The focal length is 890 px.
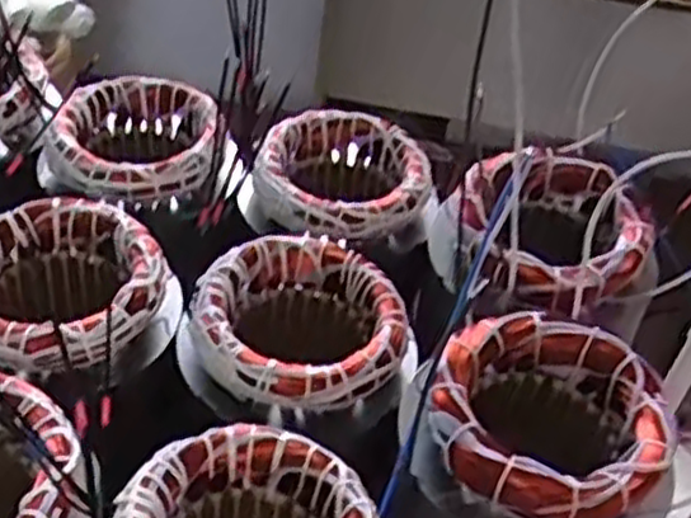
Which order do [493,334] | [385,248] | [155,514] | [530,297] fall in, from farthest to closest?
[385,248]
[530,297]
[493,334]
[155,514]

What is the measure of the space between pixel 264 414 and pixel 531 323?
0.168m

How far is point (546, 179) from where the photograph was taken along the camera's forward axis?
0.668 m

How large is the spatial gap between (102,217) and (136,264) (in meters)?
0.052

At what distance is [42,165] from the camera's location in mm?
659

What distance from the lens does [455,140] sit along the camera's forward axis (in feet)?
7.358

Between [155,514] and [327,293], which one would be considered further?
[327,293]

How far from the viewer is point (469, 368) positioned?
0.513 meters

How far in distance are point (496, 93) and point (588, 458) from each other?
1.731 meters

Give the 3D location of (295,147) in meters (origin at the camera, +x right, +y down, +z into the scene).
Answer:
(-0.040, -0.089, 0.718)

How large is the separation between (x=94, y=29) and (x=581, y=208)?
172.6 centimetres

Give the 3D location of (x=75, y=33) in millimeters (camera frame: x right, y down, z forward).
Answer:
(-637, -532, 2089)

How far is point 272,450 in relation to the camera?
1.545 ft

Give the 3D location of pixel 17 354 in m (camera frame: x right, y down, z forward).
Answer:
(-0.188, 0.055, 0.506)

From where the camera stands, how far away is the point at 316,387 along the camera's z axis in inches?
20.29

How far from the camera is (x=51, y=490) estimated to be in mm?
428

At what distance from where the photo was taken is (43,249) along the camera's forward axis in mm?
601

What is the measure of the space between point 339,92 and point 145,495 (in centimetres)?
185.0

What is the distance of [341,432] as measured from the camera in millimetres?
551

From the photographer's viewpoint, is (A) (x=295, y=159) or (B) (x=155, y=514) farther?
(A) (x=295, y=159)

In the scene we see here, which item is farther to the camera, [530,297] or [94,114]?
[94,114]

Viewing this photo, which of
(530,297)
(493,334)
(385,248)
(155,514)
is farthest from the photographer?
(385,248)

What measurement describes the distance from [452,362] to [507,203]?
100 mm
